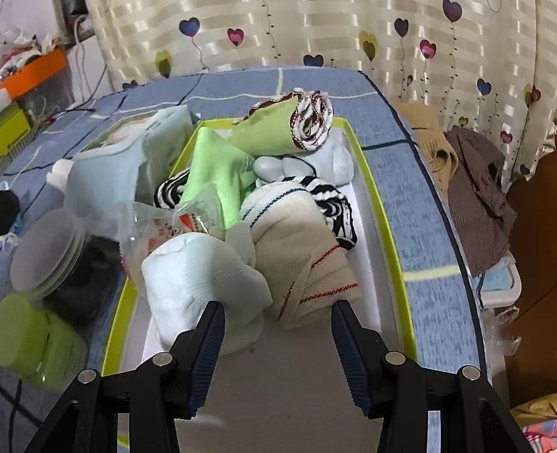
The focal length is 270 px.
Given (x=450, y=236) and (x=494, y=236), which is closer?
(x=450, y=236)

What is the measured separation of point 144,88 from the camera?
1.607ft

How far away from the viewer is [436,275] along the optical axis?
158mm

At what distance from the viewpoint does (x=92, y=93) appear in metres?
0.628

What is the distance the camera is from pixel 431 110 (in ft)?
1.546

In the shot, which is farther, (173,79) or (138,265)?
(173,79)

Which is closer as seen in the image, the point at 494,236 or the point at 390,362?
the point at 390,362

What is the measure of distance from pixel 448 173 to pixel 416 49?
335 mm

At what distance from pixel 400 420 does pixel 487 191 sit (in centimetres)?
69.1

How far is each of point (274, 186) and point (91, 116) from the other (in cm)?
54.4

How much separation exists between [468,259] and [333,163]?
496 millimetres

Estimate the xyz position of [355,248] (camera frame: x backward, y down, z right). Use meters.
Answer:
(-0.183, 0.015, 0.055)

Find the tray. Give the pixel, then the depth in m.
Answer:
[380, 221], 0.163 m

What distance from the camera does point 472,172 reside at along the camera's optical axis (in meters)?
0.539

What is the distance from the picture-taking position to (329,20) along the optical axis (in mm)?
453

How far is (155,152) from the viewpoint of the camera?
189 mm

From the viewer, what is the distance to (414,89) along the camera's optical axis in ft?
1.822

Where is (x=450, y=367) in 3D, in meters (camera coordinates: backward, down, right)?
(-0.117, 0.082, 0.103)
